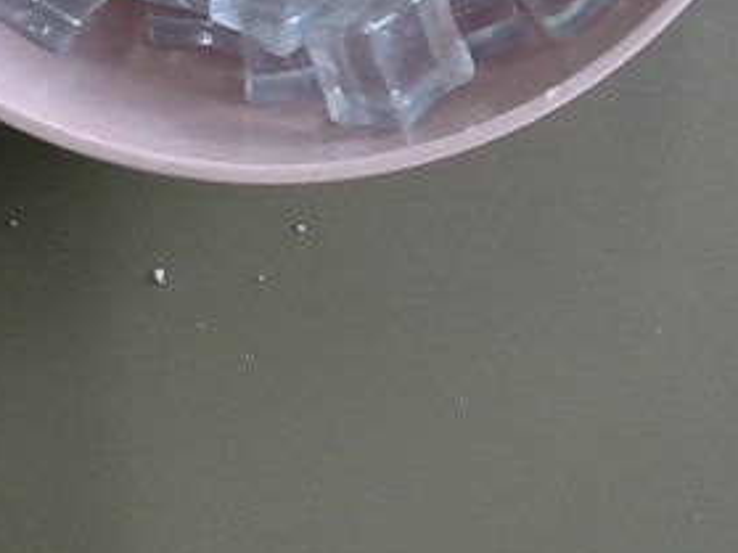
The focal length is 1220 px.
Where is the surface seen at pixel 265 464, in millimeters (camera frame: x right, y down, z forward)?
(-27, 48, 319)

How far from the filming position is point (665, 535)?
0.326 meters

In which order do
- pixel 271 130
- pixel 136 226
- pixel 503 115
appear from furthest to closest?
pixel 136 226
pixel 271 130
pixel 503 115

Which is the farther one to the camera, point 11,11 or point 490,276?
point 490,276

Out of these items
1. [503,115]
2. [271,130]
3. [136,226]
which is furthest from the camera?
[136,226]

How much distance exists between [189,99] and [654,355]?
14.2 centimetres

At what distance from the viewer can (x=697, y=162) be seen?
0.311m

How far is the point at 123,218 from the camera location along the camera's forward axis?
30.8 centimetres

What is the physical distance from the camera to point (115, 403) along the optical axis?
12.42 inches

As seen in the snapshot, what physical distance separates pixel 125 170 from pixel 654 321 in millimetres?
141

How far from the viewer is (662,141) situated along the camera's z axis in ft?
1.015

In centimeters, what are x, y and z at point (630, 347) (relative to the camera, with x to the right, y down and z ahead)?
(6.8, 1.9, 31.8)

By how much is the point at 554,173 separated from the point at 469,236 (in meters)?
0.027

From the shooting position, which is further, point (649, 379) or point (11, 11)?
point (649, 379)

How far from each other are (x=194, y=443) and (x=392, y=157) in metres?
0.133

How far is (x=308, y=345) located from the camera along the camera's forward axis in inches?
12.40

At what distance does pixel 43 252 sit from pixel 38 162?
0.023 m

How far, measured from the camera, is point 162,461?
31.8cm

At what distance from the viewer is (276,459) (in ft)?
1.047

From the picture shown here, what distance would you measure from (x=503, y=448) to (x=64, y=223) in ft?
0.414

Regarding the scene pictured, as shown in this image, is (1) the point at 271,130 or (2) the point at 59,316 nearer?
(1) the point at 271,130

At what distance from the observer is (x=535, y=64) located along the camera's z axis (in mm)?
231

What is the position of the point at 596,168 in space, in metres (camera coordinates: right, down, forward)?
(0.058, -0.028, 0.310)
